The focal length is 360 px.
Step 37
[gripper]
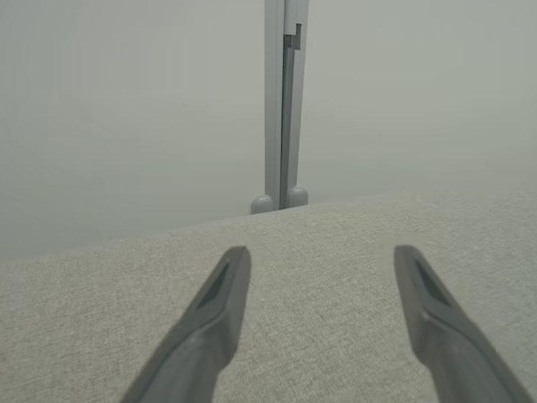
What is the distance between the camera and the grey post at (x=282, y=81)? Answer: I'd estimate 57.9 cm.
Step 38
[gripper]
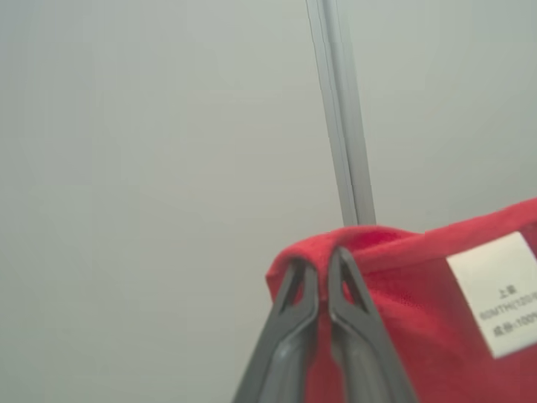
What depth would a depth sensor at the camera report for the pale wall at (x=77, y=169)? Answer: Close to 51.9 cm.
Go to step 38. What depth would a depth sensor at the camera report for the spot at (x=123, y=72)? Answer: Maybe 52.5 cm.
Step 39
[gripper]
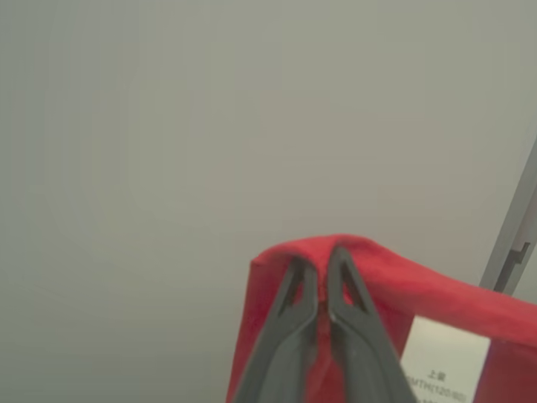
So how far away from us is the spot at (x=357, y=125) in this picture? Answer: 34.9 cm.
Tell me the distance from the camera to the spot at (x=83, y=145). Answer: It's about 34.1 cm away.
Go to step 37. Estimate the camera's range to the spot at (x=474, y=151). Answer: Roughly 79.2 cm.
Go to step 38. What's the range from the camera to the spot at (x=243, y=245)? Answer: Around 59.1 cm.
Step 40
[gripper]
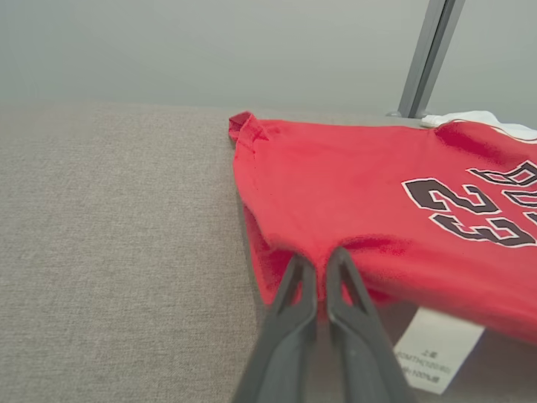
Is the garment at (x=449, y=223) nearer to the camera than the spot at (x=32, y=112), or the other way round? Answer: Closer: the garment at (x=449, y=223)
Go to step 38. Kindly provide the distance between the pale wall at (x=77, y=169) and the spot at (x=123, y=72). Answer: I'd say 14.1 cm.
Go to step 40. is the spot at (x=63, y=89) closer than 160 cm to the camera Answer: yes
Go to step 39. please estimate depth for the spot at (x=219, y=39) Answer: The camera is 31.6 cm from the spot at (x=219, y=39).
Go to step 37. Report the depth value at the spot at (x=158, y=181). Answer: Estimated at 56.3 cm.
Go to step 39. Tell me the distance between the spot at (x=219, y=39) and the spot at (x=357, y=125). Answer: Around 14.1 cm, point to point.
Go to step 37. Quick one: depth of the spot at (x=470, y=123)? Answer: The depth is 75.1 cm.
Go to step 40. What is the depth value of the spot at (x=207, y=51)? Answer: Approximately 66.2 cm.
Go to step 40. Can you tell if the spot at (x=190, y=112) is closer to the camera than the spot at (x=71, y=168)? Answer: no
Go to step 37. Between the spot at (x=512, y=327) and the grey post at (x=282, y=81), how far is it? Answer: About 48.9 cm apart.
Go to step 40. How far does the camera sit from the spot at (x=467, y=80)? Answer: The depth is 69.7 cm.
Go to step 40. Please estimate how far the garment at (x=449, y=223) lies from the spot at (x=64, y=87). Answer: 69.2 cm
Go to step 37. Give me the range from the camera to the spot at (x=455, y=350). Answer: Looks like 6.4 cm.
